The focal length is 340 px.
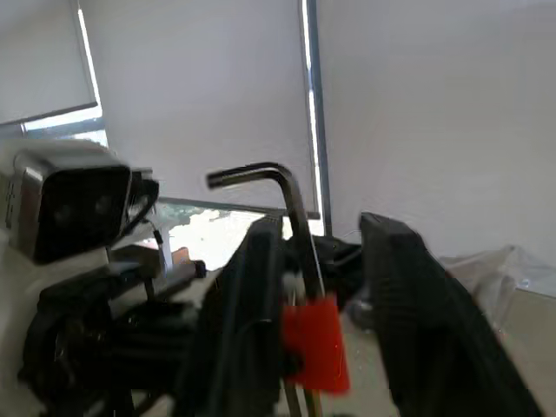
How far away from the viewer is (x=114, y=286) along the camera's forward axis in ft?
0.449

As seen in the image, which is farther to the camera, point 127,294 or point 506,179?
point 506,179

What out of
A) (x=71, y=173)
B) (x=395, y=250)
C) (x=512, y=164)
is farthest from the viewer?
(x=512, y=164)

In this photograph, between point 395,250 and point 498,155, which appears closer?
point 395,250

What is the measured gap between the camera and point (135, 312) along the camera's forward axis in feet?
0.412

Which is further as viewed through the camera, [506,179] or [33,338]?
[506,179]

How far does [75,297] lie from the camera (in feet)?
0.408

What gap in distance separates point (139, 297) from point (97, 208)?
0.047m

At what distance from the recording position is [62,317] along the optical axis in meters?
0.121

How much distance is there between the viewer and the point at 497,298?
1.421 ft

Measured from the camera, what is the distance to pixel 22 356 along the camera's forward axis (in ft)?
0.400

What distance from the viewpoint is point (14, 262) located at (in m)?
0.122

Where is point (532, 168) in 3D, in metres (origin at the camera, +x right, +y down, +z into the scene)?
(0.487, -0.074, 0.639)

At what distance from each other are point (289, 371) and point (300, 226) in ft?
0.136

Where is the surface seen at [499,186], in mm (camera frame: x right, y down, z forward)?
(456, -43, 687)

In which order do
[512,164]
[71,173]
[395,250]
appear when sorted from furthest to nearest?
[512,164] > [71,173] > [395,250]

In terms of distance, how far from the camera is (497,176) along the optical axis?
0.686 meters

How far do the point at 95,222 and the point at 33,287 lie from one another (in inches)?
1.23

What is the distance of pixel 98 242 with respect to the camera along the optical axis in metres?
0.132

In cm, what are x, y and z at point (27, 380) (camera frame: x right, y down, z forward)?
(-8.0, 5.6, 11.0)

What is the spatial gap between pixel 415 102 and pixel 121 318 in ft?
2.551
